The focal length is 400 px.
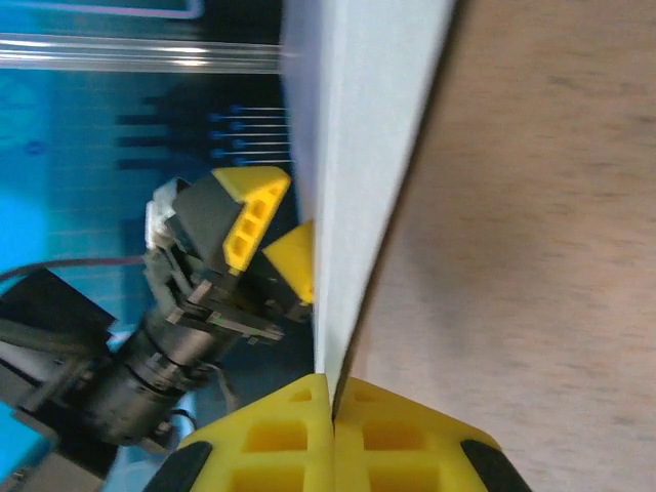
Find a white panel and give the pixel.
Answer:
(359,154)

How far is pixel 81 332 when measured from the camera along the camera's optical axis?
0.242m

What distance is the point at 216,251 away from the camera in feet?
0.683

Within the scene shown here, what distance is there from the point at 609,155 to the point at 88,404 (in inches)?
11.87

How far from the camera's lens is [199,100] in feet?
2.456

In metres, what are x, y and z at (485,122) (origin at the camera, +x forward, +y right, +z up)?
(0.189, 0.074, 0.060)

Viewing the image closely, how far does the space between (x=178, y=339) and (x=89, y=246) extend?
1.661 feet

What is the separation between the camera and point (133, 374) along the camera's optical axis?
24.9 centimetres

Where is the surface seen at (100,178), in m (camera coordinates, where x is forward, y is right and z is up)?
(0.675, -0.387, 0.121)

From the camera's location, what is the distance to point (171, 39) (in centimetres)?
72.3

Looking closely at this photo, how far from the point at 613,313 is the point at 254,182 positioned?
0.566 ft

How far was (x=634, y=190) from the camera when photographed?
0.400 feet

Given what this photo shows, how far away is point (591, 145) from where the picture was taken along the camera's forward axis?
135 mm

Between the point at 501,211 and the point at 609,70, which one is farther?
the point at 501,211

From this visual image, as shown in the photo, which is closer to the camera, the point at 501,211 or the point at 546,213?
the point at 546,213

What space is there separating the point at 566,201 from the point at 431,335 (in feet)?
0.442

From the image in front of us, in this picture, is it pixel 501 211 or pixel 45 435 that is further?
pixel 45 435

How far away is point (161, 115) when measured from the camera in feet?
2.378
